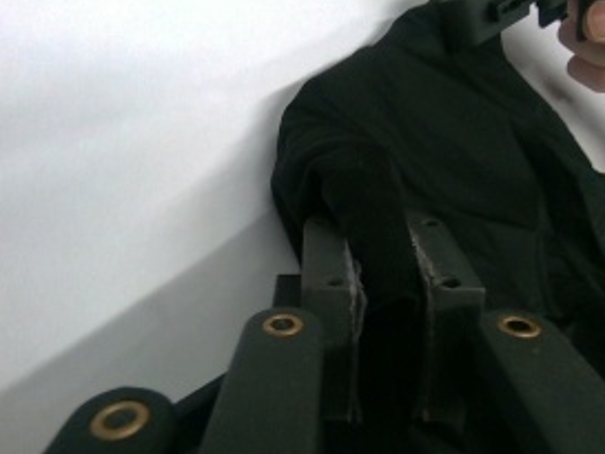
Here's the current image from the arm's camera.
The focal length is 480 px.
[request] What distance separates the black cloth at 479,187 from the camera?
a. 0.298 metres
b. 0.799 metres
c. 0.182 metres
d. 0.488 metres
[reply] c
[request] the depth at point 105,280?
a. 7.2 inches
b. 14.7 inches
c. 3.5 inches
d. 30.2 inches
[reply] c
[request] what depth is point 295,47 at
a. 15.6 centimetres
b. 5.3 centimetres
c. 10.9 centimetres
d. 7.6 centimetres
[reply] a
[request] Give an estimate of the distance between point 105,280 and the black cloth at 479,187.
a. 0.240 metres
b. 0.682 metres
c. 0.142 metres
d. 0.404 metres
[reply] c
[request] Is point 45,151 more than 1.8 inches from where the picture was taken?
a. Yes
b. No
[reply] a
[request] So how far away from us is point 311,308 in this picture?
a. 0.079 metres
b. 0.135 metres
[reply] a
